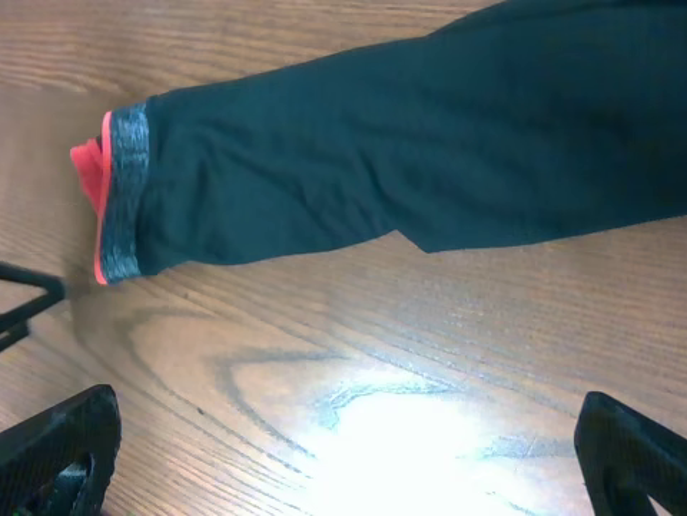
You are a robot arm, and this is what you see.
Prompt: Locate the garment and estimate the distance from the camera (inches).
Response: 468,144, 12.7 inches

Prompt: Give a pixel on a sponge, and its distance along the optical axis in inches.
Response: not visible

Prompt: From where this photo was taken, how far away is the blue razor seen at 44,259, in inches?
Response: no blue razor visible

